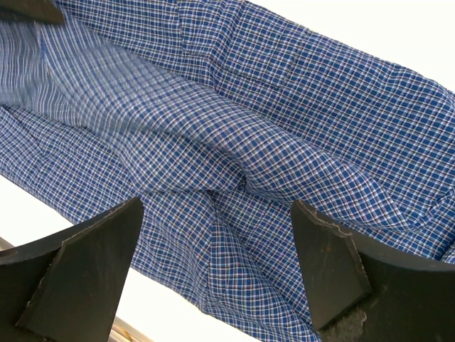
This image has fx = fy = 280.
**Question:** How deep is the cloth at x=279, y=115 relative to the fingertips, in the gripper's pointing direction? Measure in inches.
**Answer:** Around 4.6 inches to go.

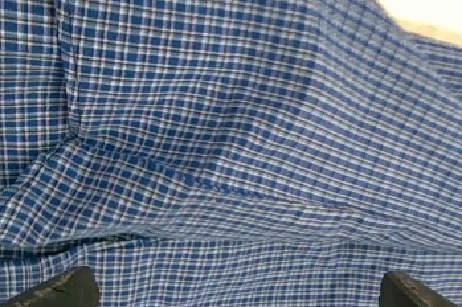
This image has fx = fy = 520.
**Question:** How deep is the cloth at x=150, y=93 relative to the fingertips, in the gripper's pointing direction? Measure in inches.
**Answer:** Around 4.1 inches to go.

